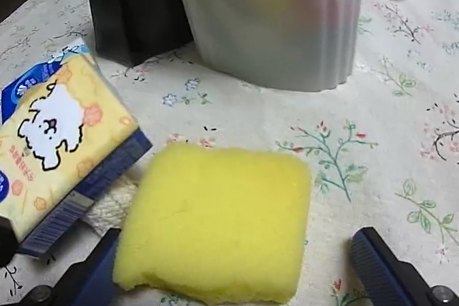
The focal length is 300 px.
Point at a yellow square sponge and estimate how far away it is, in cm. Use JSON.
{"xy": [215, 223], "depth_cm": 10.2}
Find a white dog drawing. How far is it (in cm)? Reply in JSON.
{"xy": [54, 134], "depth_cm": 9.9}
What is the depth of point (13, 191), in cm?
9.1
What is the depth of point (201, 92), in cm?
17.4
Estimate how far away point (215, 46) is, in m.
0.17
